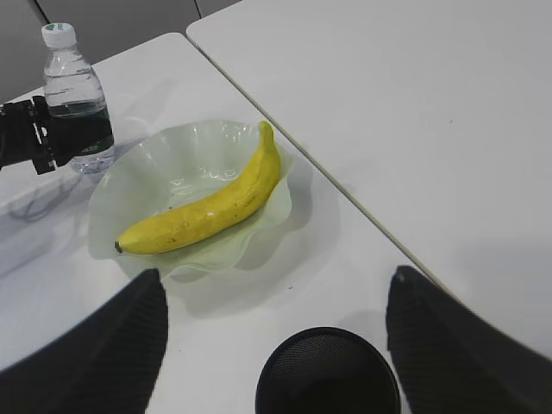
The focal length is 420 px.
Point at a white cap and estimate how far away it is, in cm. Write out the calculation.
Location: (58, 34)
Opposite edges: (57, 23), (60, 47)
Size in the image = sqrt((60 - 57)**2 + (47 - 23)**2) = 24 px
Actual size ~ 2.5 cm
Distance = focal length * actual size / size in the image = 420 * 2.5 / 24 = 43.8 cm
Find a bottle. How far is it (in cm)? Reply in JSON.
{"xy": [73, 94], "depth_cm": 47.5}
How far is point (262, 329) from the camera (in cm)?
39.4
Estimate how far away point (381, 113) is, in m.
0.566
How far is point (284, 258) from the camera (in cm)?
44.1
